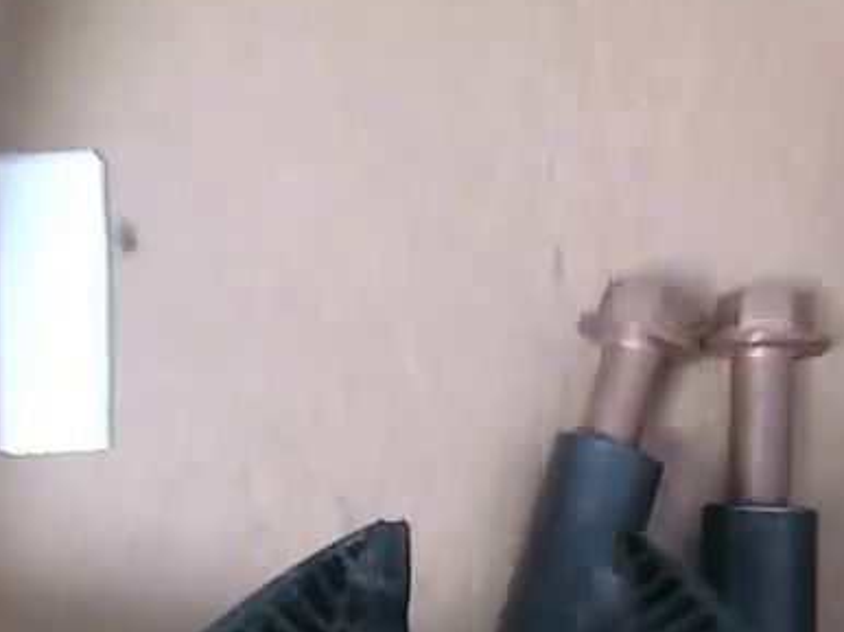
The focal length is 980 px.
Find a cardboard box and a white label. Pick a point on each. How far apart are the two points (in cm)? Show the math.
Cardboard box: pixel (322, 64), depth ≈ 17.6 cm
White label: pixel (49, 300), depth ≈ 16.7 cm
Gap in the image plane ≈ 6.2 cm
Depth gap = 17.6 - 16.7 = 0.9 cm
Straight-line distance = sqrt(gap in the image plane^2 + depth gap^2) = sqrt(6.2^2 + 0.9^2) = 6.3 cm
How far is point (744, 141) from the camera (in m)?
0.18
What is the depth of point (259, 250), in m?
0.17
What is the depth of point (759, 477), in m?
0.16
